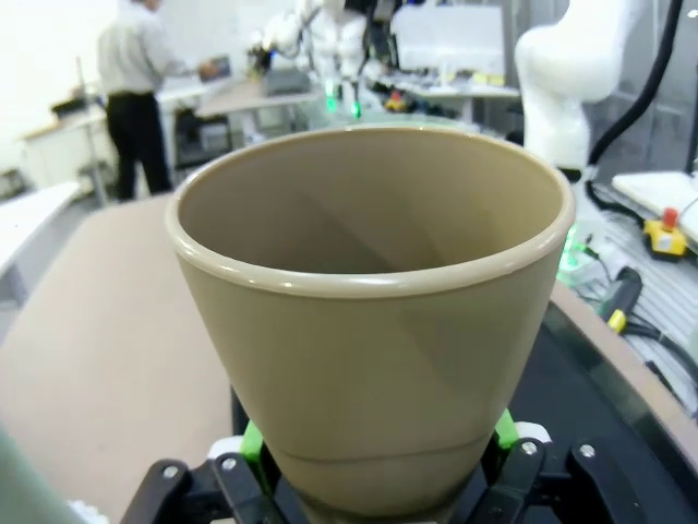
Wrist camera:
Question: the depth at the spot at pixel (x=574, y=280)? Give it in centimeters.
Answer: around 57.8 centimeters

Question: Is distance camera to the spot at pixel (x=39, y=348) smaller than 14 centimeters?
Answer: no

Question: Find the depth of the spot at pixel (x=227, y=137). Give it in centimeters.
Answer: around 272.2 centimeters

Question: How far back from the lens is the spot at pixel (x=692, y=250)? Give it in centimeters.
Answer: around 61.6 centimeters

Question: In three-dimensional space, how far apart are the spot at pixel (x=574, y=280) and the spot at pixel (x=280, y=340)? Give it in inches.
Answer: around 25.3 inches

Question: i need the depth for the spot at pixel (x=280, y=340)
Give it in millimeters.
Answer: around 57 millimeters

